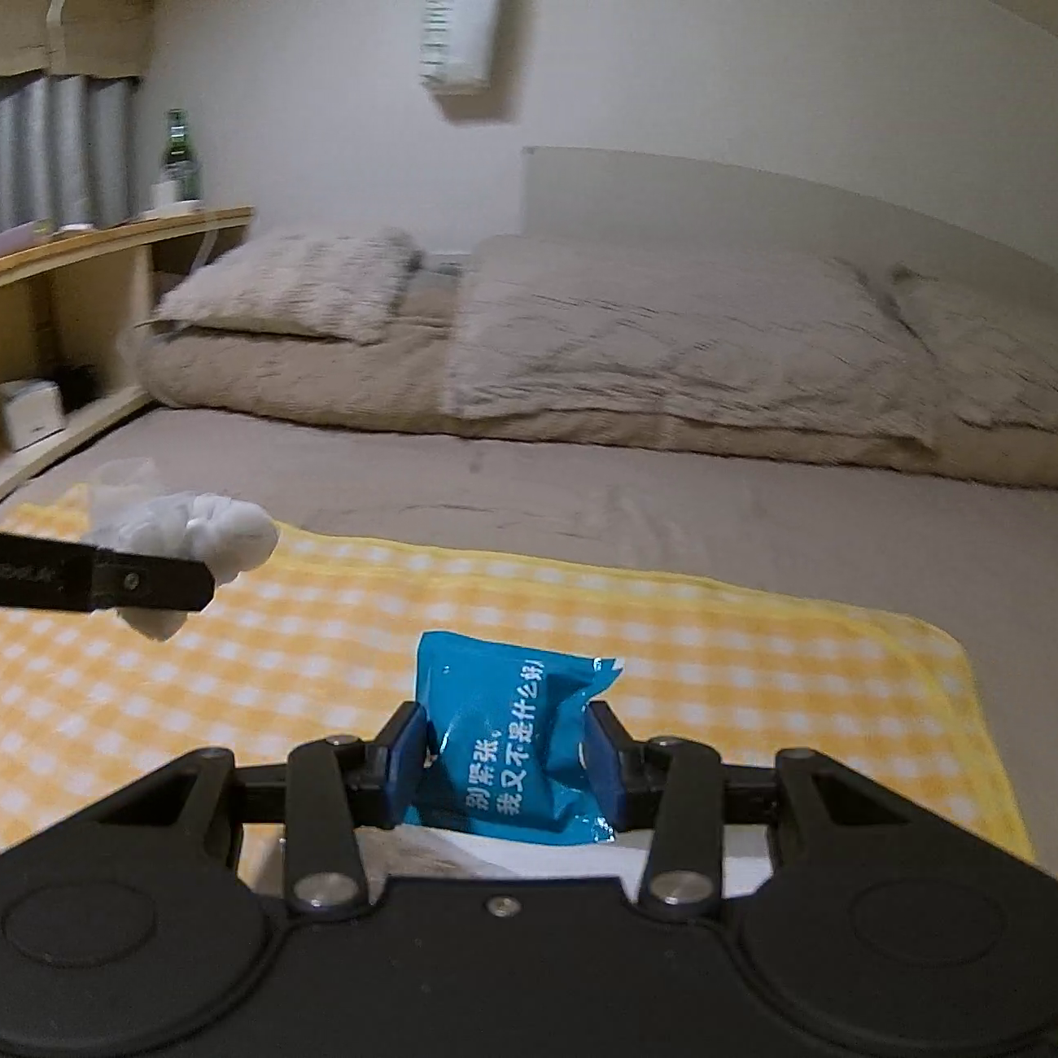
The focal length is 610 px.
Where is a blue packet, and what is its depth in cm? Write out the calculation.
Location: (509, 737)
Edges: (506, 839), (523, 647)
Size in pixels = √((523 - 506)² + (839 - 647)²) = 193 px
Physical size ≈ 4.4 cm
Distance from the camera = focal length × physical size / size in pixels = 610 × 4.4 / 193 = 13.9 cm
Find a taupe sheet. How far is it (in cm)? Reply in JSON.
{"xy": [781, 554], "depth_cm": 56.0}
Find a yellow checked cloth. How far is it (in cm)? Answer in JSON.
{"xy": [659, 627], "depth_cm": 46.7}
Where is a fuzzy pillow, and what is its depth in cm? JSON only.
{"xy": [293, 286], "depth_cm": 79.5}
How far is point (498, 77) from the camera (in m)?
0.838
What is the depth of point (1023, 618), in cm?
46.0
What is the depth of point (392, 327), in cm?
84.6
